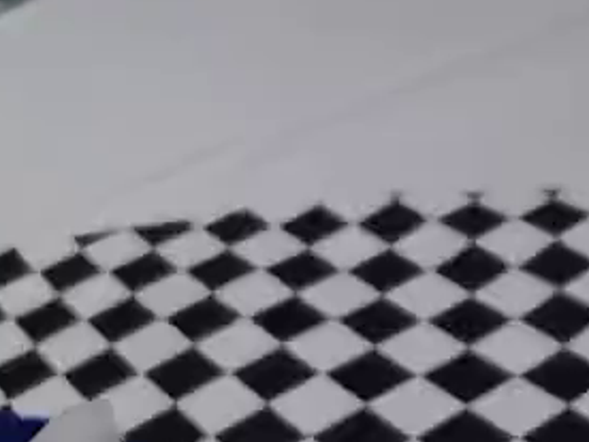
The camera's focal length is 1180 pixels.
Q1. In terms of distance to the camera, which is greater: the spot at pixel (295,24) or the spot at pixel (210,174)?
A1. The spot at pixel (295,24).

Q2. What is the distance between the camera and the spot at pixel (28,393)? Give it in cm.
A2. 35.0 centimeters.

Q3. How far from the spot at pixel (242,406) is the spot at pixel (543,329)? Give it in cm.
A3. 9.5 centimeters.

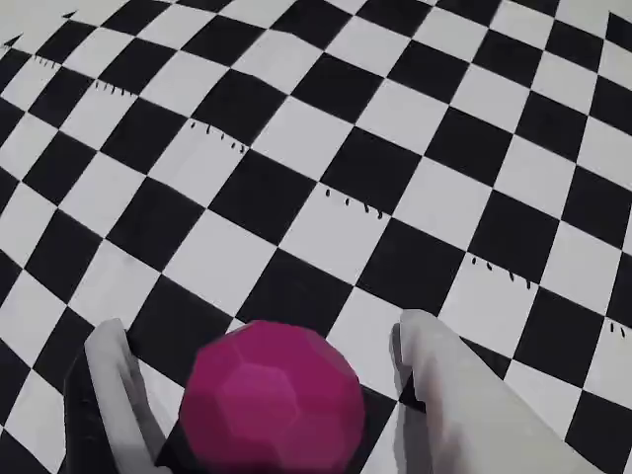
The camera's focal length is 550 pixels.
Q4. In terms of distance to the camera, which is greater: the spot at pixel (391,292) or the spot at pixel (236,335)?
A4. The spot at pixel (391,292).

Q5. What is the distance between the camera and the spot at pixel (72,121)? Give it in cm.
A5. 14.0 centimeters.

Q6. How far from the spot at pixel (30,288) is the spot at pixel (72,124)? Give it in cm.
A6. 5.2 centimeters.

